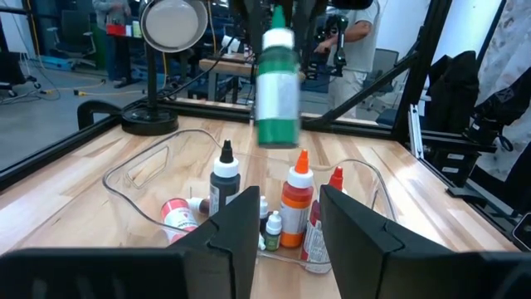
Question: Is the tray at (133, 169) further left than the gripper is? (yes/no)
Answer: Yes.

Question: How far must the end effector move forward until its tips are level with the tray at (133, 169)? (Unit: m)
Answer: 0.321 m.

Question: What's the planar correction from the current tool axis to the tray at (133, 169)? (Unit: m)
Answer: 0.241 m to the left; 0.128 m down.

